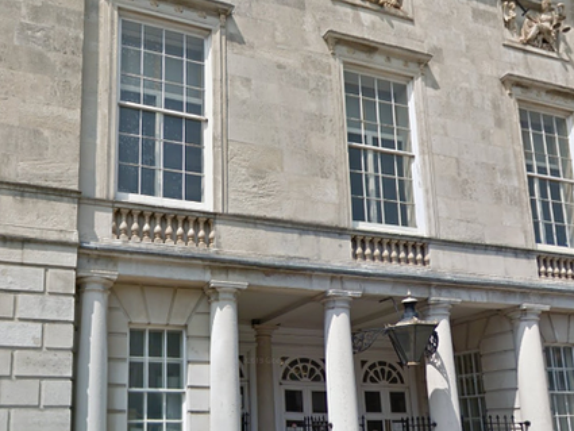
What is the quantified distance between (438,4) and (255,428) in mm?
9375

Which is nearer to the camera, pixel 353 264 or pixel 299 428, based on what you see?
pixel 353 264

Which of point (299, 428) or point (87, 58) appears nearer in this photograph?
point (87, 58)

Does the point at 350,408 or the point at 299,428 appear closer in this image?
the point at 350,408

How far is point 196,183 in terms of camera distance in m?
12.1

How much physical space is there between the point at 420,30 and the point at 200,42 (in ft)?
15.1

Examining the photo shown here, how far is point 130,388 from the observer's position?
35.5ft

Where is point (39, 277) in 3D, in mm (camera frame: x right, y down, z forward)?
(-3336, 868, 10349)

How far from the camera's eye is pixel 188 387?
36.4 ft

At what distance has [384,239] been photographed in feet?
42.1

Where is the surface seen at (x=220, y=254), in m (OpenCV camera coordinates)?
(-0.99, 0.62, 11.39)

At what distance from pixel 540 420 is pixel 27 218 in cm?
933

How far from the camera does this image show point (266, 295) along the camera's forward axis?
12178 mm

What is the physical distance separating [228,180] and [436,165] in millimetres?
4204

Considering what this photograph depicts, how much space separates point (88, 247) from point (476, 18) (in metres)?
9.50

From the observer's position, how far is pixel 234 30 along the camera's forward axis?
42.5 ft

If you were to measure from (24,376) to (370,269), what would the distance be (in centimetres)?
558

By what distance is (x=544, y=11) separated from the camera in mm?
16085

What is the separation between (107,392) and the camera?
10529mm

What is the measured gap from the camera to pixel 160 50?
41.2ft

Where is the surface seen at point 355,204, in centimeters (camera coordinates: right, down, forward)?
(128, -19, 1321)
